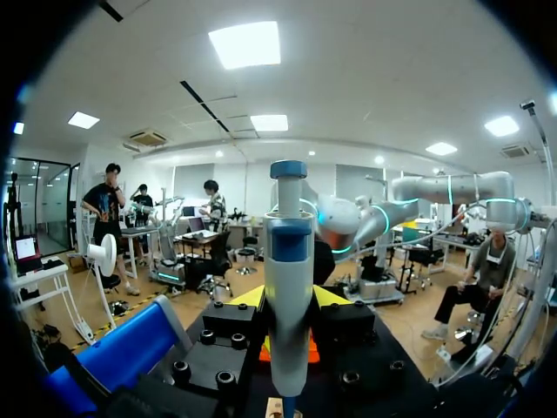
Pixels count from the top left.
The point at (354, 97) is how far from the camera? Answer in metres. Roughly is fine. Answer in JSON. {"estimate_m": 1.9}
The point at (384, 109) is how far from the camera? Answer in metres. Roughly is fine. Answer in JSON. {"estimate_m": 2.1}
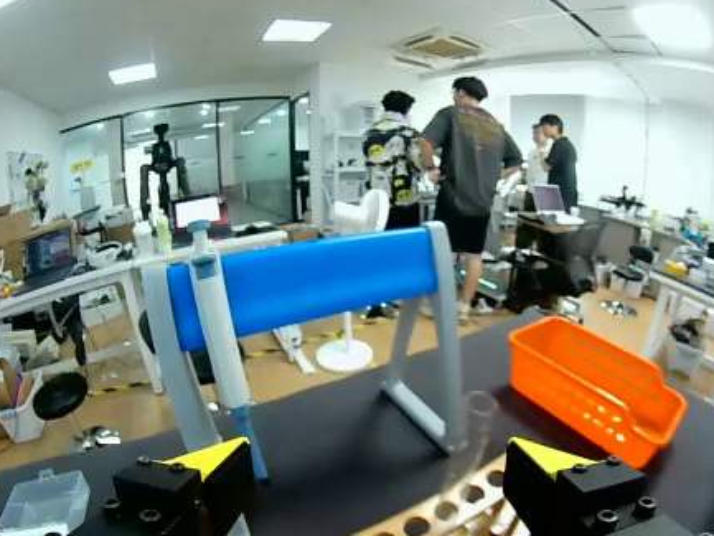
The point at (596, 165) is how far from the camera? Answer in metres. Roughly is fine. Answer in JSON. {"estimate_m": 4.2}
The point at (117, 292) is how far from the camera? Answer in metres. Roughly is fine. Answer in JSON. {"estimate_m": 2.8}
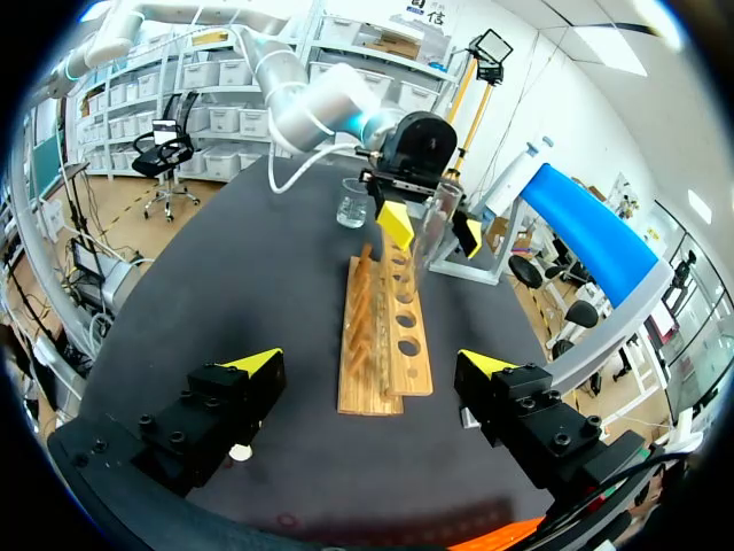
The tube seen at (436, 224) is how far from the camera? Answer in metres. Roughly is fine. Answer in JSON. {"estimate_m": 0.2}
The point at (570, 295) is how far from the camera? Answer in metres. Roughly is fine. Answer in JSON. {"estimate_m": 2.3}
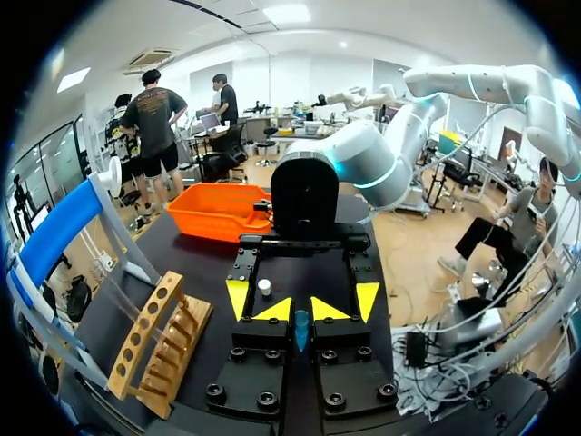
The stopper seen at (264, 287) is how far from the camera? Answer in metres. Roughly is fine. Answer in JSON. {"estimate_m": 0.3}
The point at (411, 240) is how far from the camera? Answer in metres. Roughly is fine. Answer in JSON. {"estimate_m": 1.6}
